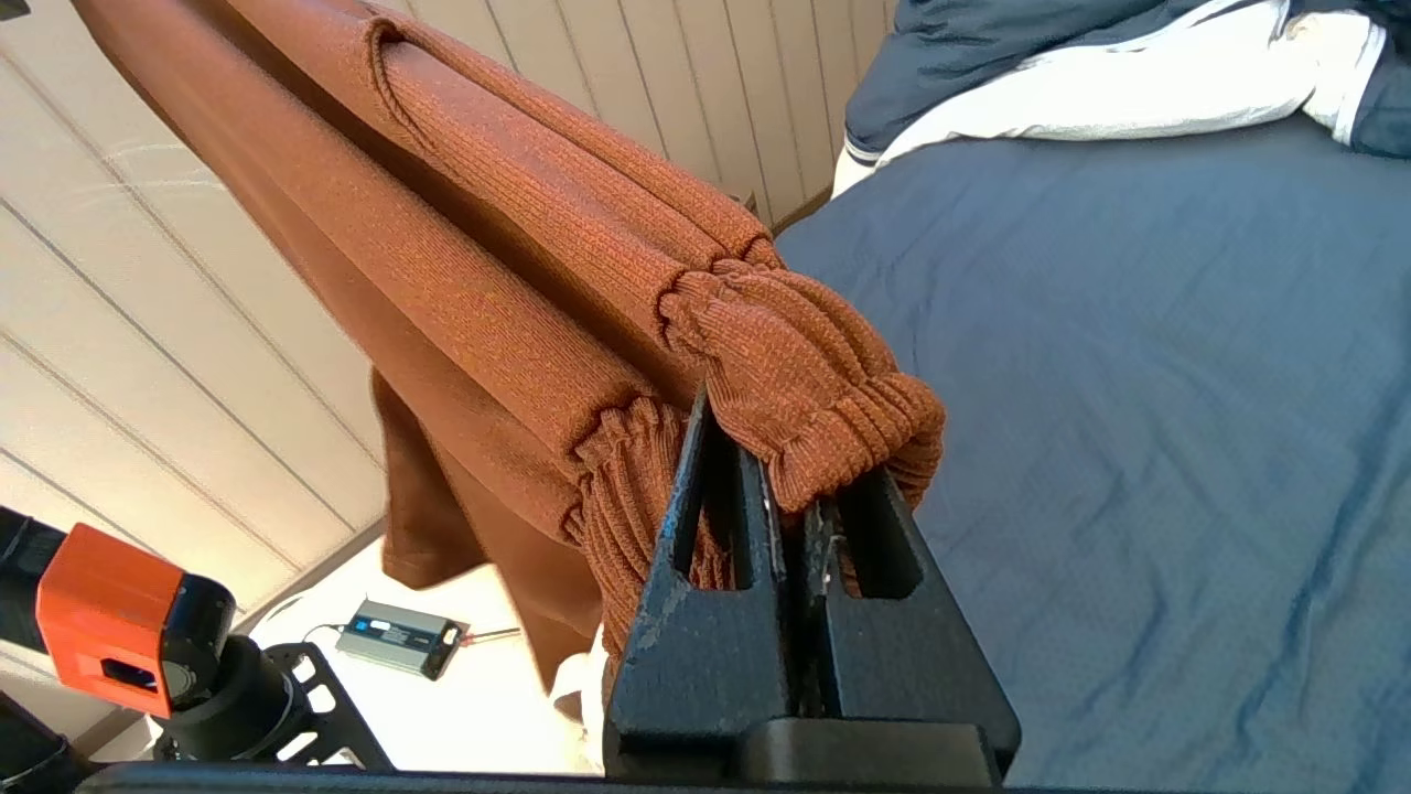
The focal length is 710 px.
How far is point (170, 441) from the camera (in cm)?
116.9
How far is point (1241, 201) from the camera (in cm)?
68.0
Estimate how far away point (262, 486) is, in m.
1.302
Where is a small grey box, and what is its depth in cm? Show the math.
Location: (398, 636)
Opposite edges: (392, 667), (410, 609)
Size in pixels = √((410 − 392)² + (667 − 609)²) = 61 px
True size ≈ 10.6 cm
Distance from the camera = focal length × true size / size in pixels = 710 × 10.6 / 61 = 123.4 cm
